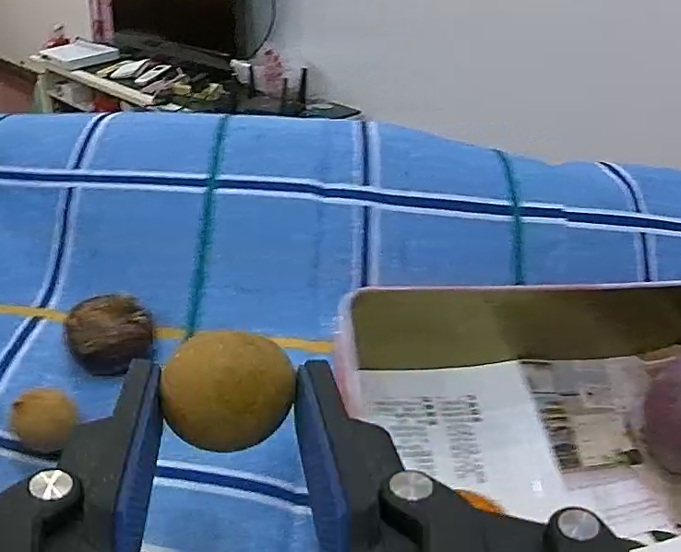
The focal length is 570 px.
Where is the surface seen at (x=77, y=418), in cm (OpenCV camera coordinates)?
(-9.5, 5.5, 18.8)

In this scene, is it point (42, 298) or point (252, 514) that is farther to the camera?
point (42, 298)

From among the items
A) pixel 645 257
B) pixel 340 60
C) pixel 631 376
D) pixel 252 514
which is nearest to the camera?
pixel 252 514

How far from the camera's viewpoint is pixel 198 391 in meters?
0.108

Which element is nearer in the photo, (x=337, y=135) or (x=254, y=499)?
(x=254, y=499)

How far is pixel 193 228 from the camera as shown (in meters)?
0.273

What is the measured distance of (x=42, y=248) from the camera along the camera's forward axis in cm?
26.8

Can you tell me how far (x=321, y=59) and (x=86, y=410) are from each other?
1.540 m

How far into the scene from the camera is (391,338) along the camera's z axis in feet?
0.742

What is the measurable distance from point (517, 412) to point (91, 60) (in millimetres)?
2159

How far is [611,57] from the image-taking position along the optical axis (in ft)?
3.461

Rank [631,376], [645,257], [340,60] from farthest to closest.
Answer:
1. [340,60]
2. [645,257]
3. [631,376]

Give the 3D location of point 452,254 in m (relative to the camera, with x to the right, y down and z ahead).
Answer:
(0.055, -0.010, 0.275)

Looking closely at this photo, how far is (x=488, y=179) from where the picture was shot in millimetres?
288

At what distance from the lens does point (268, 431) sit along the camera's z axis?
0.114 meters

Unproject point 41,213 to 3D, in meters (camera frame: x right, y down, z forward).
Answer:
(-0.160, -0.033, 0.273)

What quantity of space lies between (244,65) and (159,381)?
1.539 meters

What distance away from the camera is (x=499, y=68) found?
49.08 inches

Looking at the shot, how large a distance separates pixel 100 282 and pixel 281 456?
5.21 inches

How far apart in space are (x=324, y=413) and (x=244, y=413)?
0.017 meters

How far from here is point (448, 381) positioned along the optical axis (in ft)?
0.779

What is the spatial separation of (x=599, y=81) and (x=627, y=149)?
0.519 ft
